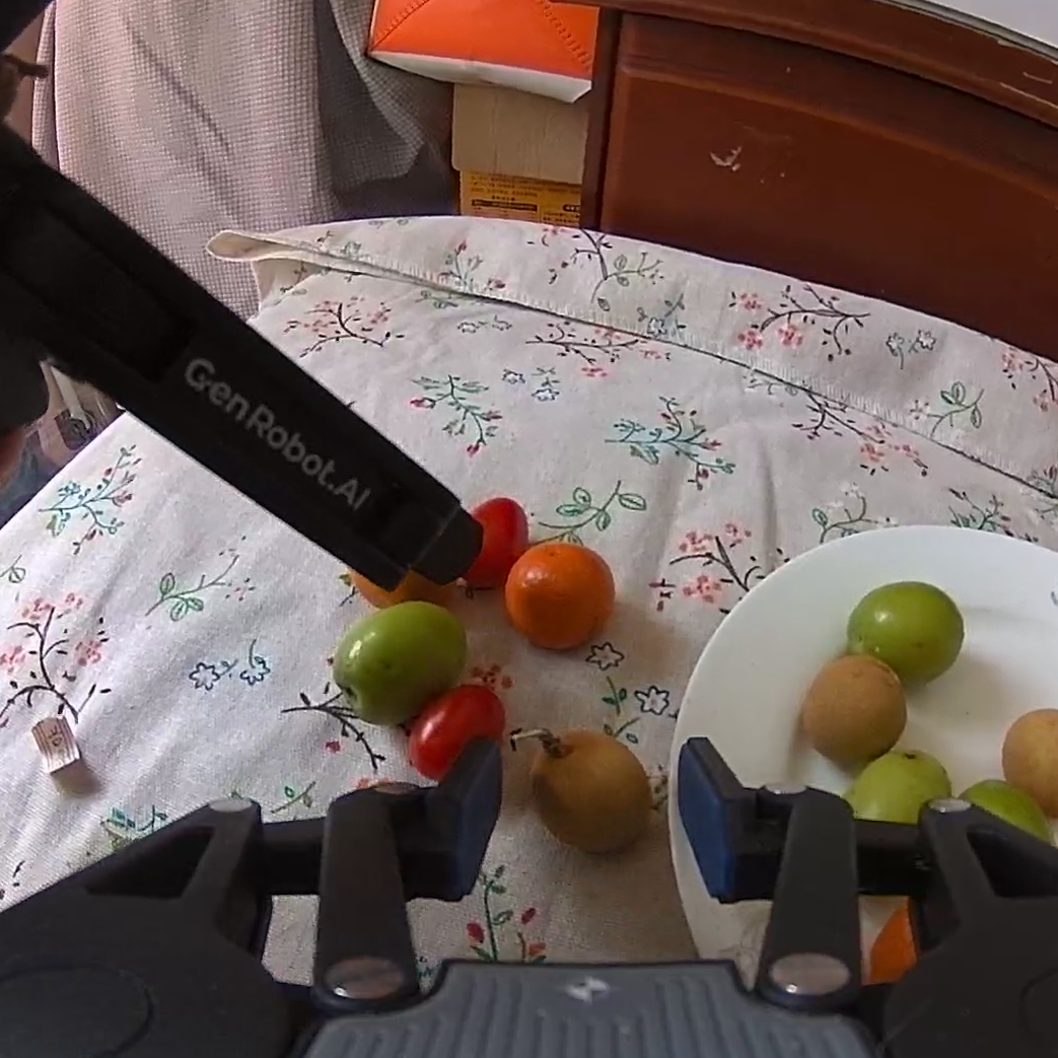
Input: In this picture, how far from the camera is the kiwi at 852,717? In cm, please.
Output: 17.3 cm
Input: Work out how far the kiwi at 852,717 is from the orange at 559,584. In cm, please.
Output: 8.2 cm
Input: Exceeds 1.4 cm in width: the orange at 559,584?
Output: yes
